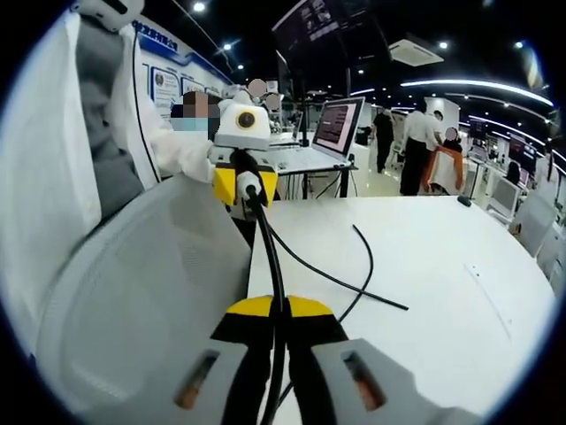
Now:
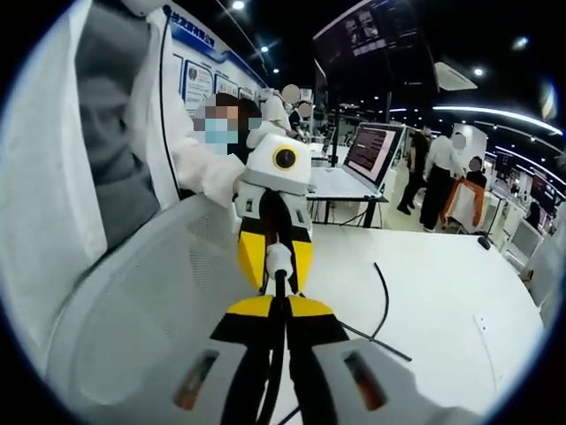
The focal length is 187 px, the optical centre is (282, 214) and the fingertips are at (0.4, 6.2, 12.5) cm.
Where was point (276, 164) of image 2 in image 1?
[239, 125]
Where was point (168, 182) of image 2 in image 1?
[148, 169]
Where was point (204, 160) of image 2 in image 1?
[178, 145]
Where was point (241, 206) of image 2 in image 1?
[214, 159]
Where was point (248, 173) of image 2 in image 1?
[217, 139]
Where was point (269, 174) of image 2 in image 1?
[234, 136]
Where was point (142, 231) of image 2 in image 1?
[131, 206]
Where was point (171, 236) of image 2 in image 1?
[156, 211]
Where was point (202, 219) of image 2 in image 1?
[184, 196]
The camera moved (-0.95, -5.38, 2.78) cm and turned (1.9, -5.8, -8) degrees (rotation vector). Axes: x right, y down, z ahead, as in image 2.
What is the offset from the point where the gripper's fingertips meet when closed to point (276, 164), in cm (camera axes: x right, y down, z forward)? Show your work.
Match in image 1: (239, 125)
Lens distortion: too large to triangulate
Depth by eye: about 20.8 cm
Right of the camera = (x - centre x) * depth / focal length = (276 - 282) * 20.8 / 187 = -0.7 cm
Down from the camera = (y - centre y) * depth / focal length = (164 - 214) * 20.8 / 187 = -5.6 cm
From the fingertips = (right, down, depth) - fingertips = (-0.7, -5.6, 20.8) - (0.4, 6.2, 12.5) = (-1.1, -11.8, 8.3) cm
Is that point where the fingertips would close? no
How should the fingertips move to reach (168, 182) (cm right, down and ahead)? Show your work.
Match in image 1: (148, 169)
Lens distortion: too large to triangulate
Depth by eye: about 27.0 cm
Right of the camera: about -19.3 cm
Down from the camera: about -5.3 cm
From the fingertips = (right, down, depth) - fingertips = (-19.3, -5.3, 27.0) - (0.4, 6.2, 12.5) = (-19.7, -11.5, 14.5) cm
Is that point where the fingertips would close? no
